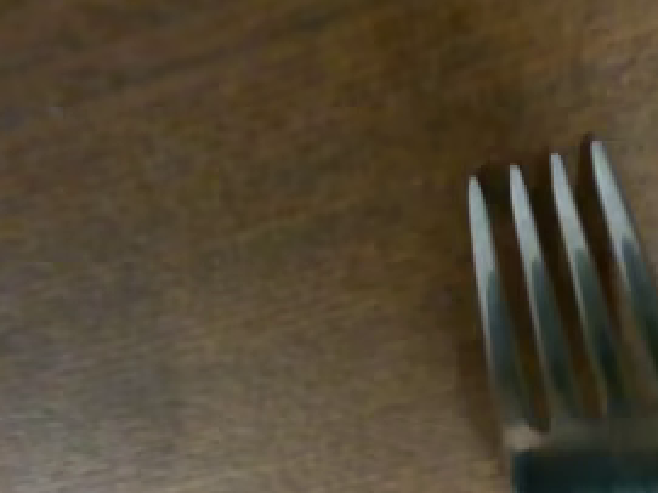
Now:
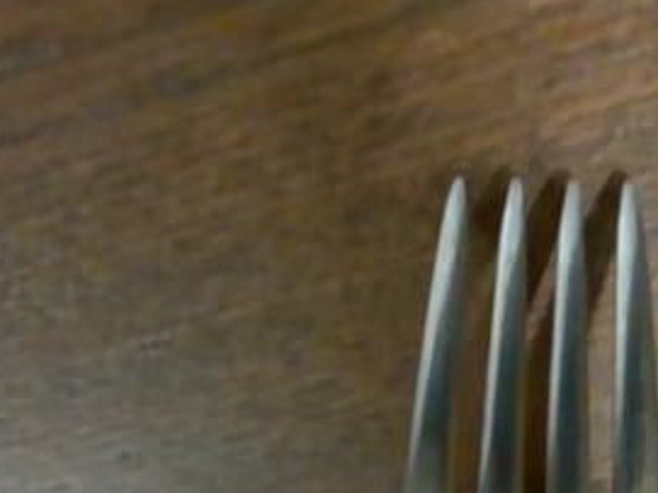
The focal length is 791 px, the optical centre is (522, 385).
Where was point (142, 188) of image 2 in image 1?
[274, 103]
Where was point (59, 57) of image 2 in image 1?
[216, 1]
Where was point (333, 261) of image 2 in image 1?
[419, 160]
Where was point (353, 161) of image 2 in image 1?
[436, 81]
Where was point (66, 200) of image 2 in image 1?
[216, 113]
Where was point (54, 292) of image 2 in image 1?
[202, 187]
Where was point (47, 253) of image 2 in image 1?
[199, 156]
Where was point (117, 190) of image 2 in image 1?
[255, 105]
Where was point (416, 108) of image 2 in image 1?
[486, 38]
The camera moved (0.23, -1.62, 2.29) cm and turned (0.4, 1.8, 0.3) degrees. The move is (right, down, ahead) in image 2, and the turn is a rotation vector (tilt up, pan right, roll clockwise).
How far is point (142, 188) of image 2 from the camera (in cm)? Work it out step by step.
Same point in image 1: (274, 103)
Lens distortion: small
Corrected for the turn = (274, 103) rotated by (-0.4, -1.8, -0.3) degrees = (246, 108)
Disparity in x = 246 - 142 = 104 px
Pixels from centre = 246 - 522 = -276 px
Depth = (focal length * move right - pixels from centre * move ahead) / disparity = (791 * 0.23 - (-276) * 2.29) / 104 = (181.93 - (-632.04)) / 104 = 813.97 / 104 = 7.8 cm
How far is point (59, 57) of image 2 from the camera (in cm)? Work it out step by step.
Same point in image 1: (216, 1)
Lens distortion: small
Corrected for the turn = (216, 1) rotated by (-0.4, -1.8, -0.3) degrees = (186, 5)
Disparity in x = 186 - 59 = 127 px
Pixels from centre = 186 - 522 = -336 px
Depth = (focal length * move right - pixels from centre * move ahead) / disparity = (791 * 0.23 - (-336) * 2.29) / 127 = (181.93 - (-769.44)) / 127 = 951.37 / 127 = 7.5 cm
